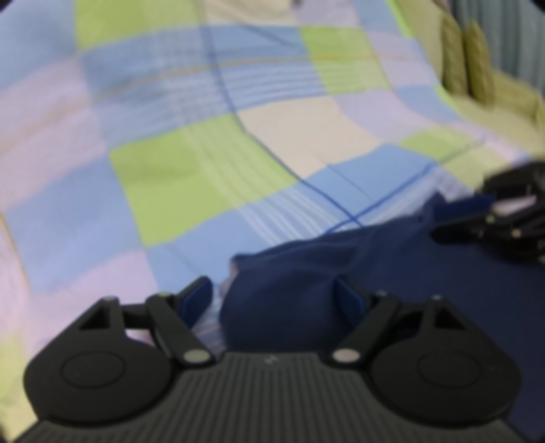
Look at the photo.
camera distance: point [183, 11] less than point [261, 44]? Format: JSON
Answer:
{"value": true}
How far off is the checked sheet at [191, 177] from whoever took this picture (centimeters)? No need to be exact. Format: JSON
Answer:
{"value_cm": 28}
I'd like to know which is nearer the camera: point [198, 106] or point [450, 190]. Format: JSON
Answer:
{"value": "point [450, 190]"}
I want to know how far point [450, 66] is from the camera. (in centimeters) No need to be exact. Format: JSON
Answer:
{"value_cm": 68}
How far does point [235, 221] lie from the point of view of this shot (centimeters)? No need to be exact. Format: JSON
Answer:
{"value_cm": 24}
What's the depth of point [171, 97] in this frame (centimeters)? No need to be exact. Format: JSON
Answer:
{"value_cm": 27}
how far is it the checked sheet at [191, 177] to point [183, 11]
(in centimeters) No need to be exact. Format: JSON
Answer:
{"value_cm": 24}
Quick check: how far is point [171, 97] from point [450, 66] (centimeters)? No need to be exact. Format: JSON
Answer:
{"value_cm": 104}
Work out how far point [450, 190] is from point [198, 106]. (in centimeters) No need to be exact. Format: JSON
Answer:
{"value_cm": 33}
